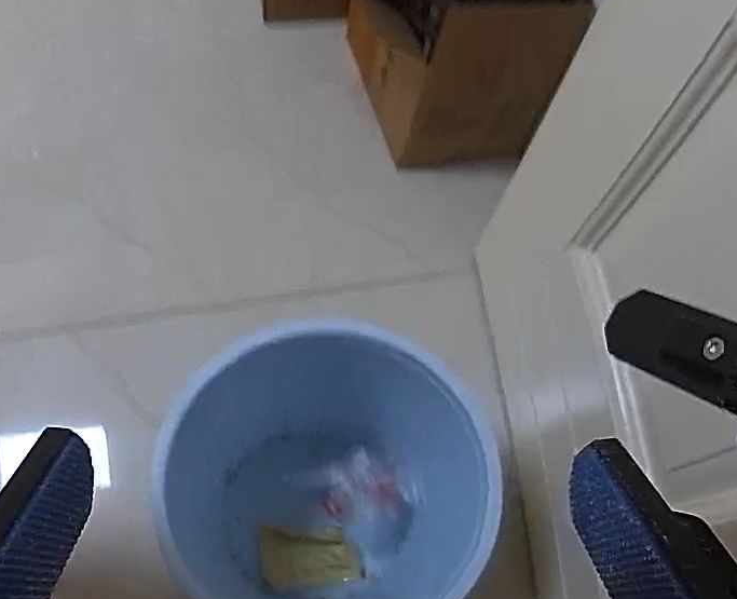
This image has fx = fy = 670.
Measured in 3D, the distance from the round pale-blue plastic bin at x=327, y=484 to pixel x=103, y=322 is 341 mm.
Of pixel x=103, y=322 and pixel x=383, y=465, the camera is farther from pixel x=103, y=322.
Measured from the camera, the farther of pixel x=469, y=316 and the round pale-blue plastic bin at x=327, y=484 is pixel x=469, y=316.
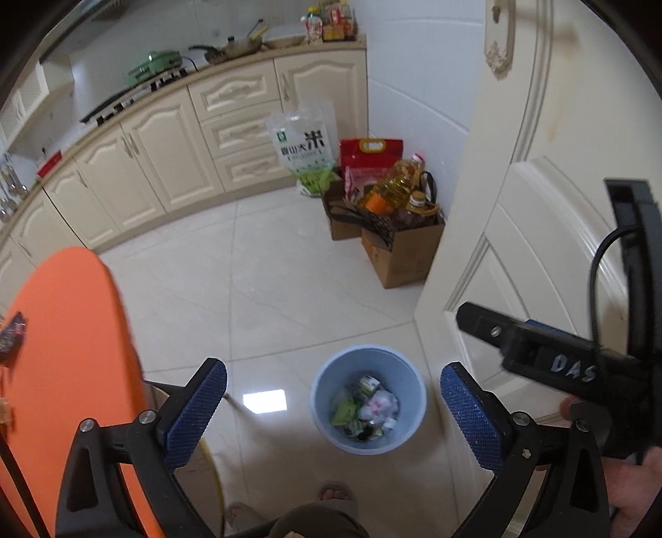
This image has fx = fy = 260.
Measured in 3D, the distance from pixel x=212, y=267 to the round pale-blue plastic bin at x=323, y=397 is 843 mm.
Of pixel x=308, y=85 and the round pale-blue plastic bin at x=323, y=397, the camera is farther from pixel x=308, y=85.
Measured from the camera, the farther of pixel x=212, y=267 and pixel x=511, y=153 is pixel x=212, y=267.
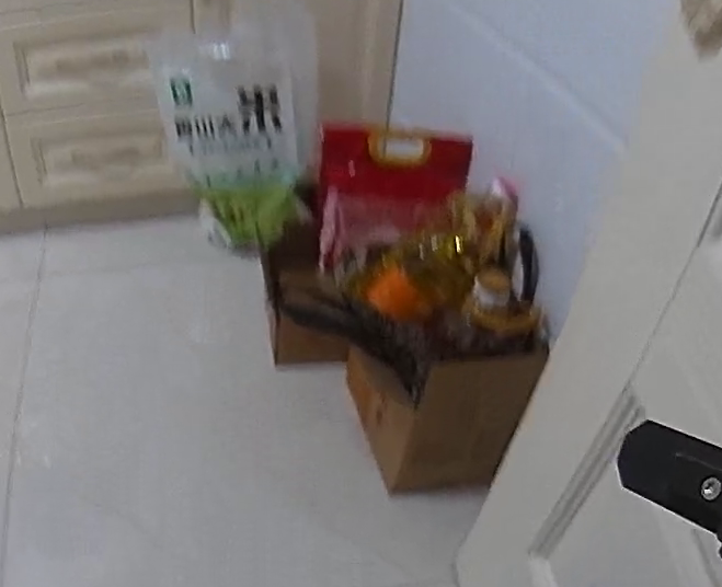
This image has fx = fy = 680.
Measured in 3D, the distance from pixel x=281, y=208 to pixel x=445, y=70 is 451 mm.
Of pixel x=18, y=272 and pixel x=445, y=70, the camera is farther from pixel x=18, y=272.
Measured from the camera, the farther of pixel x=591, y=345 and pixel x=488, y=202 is pixel x=488, y=202.
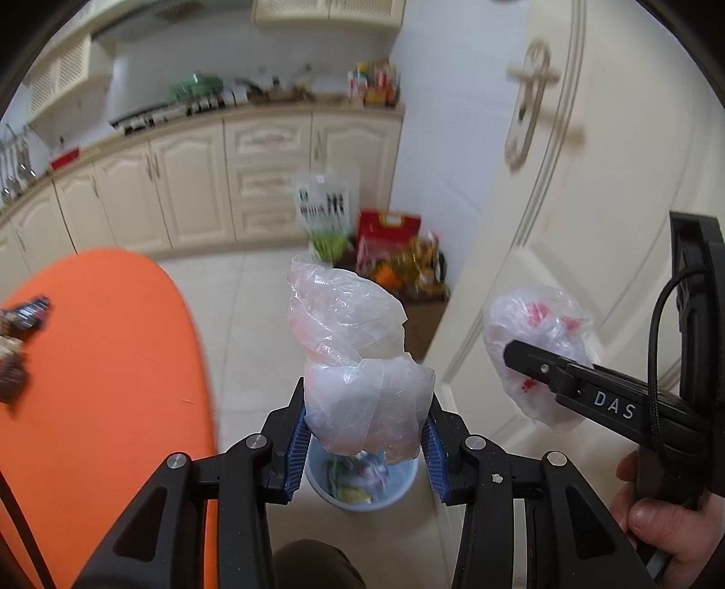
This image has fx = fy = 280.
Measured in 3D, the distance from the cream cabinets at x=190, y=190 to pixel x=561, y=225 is 1582 mm.
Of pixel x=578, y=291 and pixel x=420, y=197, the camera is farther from pixel x=420, y=197.
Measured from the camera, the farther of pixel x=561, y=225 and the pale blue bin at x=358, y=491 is the pale blue bin at x=358, y=491.
